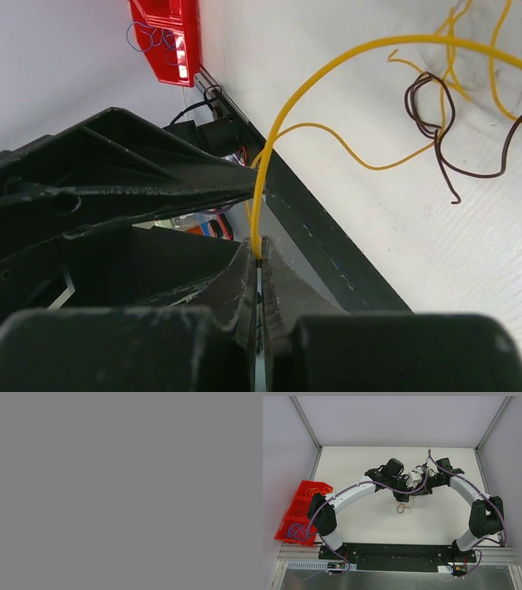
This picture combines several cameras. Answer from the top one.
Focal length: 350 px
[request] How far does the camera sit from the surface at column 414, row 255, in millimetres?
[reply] 313
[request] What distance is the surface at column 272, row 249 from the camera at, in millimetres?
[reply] 120
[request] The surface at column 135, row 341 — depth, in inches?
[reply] 1.2
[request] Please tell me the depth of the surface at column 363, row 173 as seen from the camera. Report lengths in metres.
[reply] 0.336
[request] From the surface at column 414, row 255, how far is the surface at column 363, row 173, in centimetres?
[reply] 8.9
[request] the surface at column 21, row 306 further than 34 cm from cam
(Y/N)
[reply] N
